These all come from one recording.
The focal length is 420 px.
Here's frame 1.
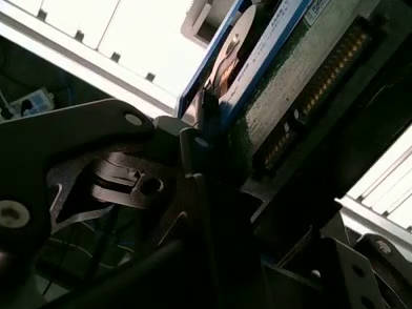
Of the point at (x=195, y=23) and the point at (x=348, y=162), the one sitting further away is the point at (x=195, y=23).
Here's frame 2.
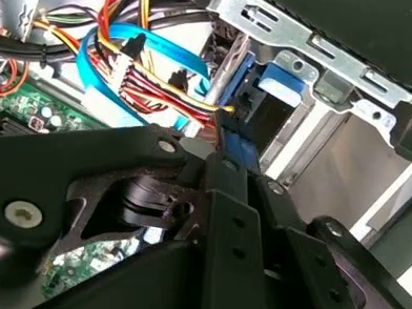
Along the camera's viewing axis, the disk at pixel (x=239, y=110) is 17 centimetres out.
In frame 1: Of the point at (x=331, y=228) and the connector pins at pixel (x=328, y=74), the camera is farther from the point at (x=331, y=228).
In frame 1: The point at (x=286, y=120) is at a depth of 11 centimetres.
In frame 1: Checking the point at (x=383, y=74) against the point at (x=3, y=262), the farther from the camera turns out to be the point at (x=383, y=74).
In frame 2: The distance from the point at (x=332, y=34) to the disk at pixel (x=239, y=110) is 5 centimetres.
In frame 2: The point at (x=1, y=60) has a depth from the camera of 30 centimetres.
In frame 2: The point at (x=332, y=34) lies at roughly 13 centimetres from the camera.
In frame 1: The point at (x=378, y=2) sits 9 centimetres from the camera.
